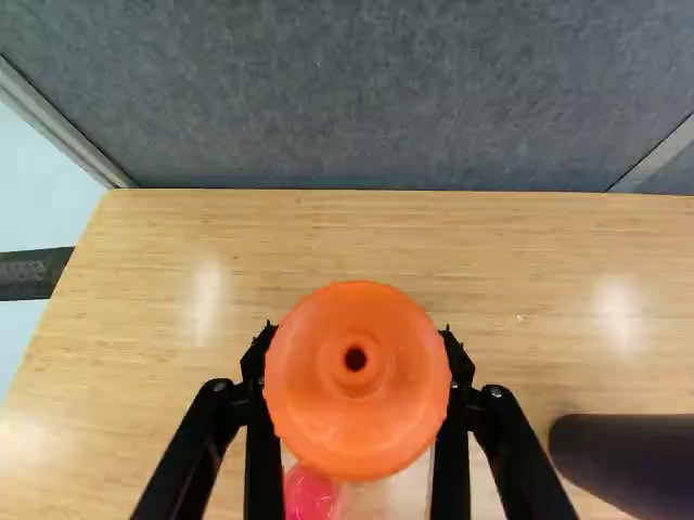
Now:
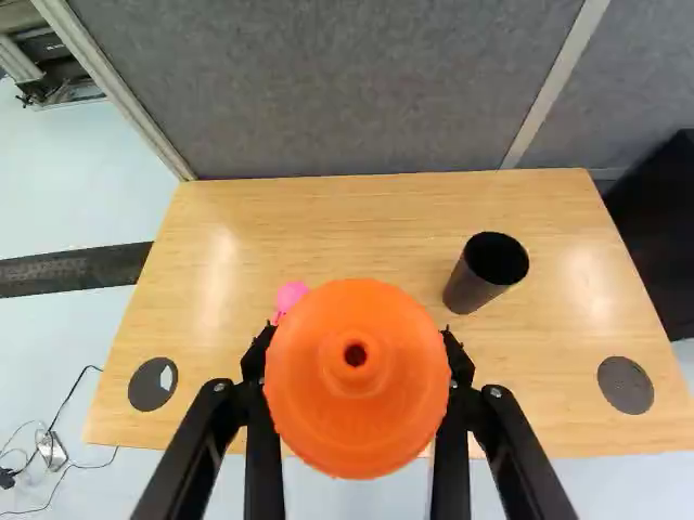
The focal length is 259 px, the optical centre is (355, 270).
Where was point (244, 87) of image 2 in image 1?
[186, 29]
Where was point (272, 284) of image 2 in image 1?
hidden
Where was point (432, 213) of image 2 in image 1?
[513, 270]
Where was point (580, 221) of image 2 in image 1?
out of view
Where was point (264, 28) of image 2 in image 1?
out of view
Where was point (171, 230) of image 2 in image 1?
[84, 275]
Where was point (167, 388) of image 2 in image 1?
out of view
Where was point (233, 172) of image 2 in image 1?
[192, 181]
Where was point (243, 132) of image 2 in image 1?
[197, 118]
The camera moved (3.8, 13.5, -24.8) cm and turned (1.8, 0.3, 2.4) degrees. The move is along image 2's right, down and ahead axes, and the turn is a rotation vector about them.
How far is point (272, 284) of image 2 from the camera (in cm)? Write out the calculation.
Match in image 1: hidden, so can't triangulate
Estimated depth: about 55.0 cm
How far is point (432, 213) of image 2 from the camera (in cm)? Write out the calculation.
Match in image 1: (513, 270)
Lens distortion: small
With the camera's turn undone = (513, 270) rotated by (-1.8, -0.3, -2.4) degrees = (511, 272)
Parallax in x = 511 - 432 = 79 px
Pixels from centre = 511 - 355 = 156 px
Depth = (focal length * move right - pixels from centre * move ahead) / parallax = (259 * 3.8 - 156 * (-24.8)) / 79 = (984.2 - (-3868.8)) / 79 = 4853 / 79 = 61.4 cm
